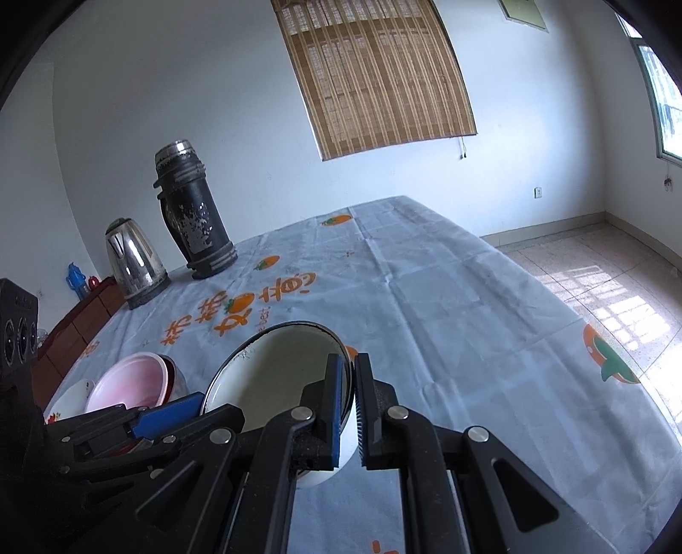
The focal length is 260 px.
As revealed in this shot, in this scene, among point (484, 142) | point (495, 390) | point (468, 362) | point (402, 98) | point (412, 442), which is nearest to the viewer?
point (412, 442)

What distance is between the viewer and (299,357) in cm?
15.9

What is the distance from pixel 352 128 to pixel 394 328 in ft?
5.637

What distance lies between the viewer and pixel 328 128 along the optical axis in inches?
59.72

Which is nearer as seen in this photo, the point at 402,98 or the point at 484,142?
the point at 402,98

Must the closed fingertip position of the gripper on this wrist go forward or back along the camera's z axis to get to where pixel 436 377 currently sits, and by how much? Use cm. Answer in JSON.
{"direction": "forward", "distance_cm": 6.1}

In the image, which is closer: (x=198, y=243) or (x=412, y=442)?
(x=412, y=442)

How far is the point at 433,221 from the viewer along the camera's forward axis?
0.472m

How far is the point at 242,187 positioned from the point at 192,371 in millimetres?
1693

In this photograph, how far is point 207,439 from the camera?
0.062 metres

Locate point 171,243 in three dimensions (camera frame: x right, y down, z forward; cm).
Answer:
(-142.3, -41.5, 180.5)

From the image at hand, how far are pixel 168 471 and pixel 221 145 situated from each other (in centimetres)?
195.6

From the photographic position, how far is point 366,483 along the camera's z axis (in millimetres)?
132

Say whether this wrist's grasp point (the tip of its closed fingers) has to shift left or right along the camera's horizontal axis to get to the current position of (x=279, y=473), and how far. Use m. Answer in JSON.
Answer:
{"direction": "left", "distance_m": 0.017}

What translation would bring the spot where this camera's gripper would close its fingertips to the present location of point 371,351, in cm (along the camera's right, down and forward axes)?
(2.4, 1.6, 10.7)

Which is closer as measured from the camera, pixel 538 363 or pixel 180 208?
pixel 538 363

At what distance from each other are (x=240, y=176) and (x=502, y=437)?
1.916 m

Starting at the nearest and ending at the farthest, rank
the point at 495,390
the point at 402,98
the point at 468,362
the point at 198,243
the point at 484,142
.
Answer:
the point at 495,390 < the point at 468,362 < the point at 198,243 < the point at 402,98 < the point at 484,142

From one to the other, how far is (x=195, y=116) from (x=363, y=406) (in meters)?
2.082

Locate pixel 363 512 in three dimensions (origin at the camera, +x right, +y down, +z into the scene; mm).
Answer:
(12, 130, 115)

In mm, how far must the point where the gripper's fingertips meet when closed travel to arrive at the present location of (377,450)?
63

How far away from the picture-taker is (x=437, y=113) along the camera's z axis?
1.444 m

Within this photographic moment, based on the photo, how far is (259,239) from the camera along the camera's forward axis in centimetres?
71.3

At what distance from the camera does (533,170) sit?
1.597m

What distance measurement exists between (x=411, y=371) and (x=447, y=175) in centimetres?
187.3

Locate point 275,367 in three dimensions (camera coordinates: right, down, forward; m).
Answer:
(-0.044, 0.048, 0.163)

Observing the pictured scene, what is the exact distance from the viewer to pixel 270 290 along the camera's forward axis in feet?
1.303
